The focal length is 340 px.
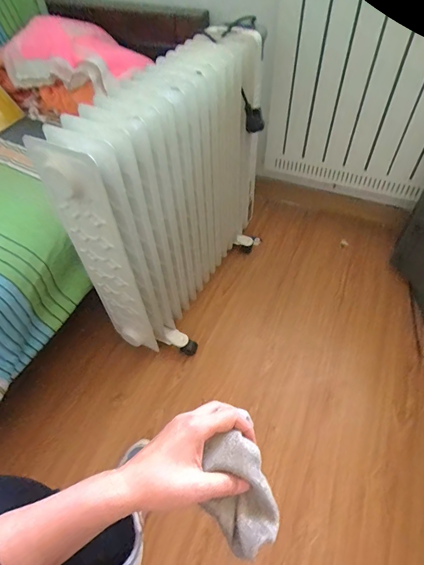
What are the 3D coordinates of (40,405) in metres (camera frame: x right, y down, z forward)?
(-0.455, 0.326, 0.898)

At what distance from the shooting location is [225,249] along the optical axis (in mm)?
1126

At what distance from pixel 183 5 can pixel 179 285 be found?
825 mm

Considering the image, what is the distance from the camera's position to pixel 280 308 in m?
1.082

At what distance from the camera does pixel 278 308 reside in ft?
3.550

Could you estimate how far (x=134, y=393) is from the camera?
93.5 centimetres

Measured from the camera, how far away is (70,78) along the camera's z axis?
1004 mm

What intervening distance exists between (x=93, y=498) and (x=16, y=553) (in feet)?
0.211

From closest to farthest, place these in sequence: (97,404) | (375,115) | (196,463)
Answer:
(196,463), (97,404), (375,115)

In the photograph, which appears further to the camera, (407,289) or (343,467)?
(407,289)

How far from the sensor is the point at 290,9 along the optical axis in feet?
2.981

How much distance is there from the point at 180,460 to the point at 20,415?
76.4 centimetres

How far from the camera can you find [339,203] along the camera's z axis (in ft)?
4.615

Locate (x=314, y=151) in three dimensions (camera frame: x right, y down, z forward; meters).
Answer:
(0.358, -0.454, 1.180)

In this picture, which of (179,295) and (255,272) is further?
(255,272)

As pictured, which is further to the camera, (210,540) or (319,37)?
(319,37)

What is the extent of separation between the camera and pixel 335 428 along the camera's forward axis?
85.0 cm

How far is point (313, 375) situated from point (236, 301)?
0.328 metres

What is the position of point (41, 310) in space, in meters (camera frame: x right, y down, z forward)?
(-0.369, 0.060, 0.733)

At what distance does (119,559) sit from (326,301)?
0.854m

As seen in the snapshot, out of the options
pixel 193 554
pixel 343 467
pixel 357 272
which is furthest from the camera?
pixel 357 272

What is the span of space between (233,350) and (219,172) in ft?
1.650

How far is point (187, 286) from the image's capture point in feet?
3.162
